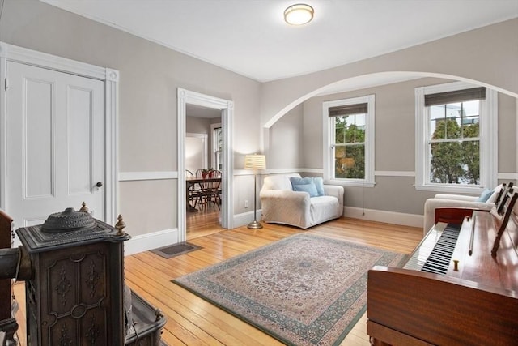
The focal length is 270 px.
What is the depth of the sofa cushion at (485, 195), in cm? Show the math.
Edges: (491, 189), (480, 202)
Actual size ≈ 20.9 cm
Size in pixels = √((491 - 480)² + (202 - 189)²) = 17 px
Distance from the camera = focal length × actual size / size in pixels = 270 × 20.9 / 17 = 331.9 cm
